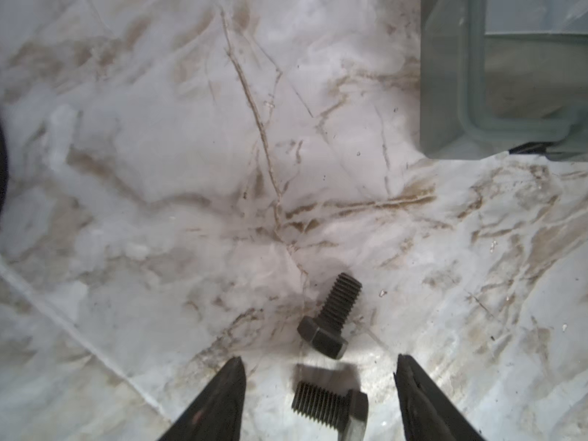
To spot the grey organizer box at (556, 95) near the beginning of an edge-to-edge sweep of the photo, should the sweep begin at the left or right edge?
right

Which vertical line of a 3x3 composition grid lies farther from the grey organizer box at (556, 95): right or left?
left

